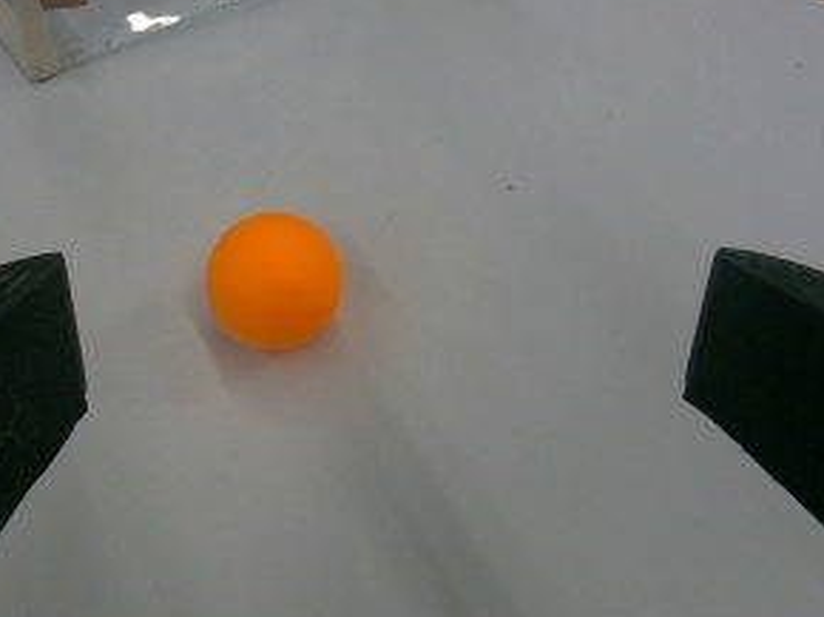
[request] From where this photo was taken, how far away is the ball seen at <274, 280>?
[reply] 17.0 centimetres
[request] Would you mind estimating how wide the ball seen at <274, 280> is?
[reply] 3.9 centimetres
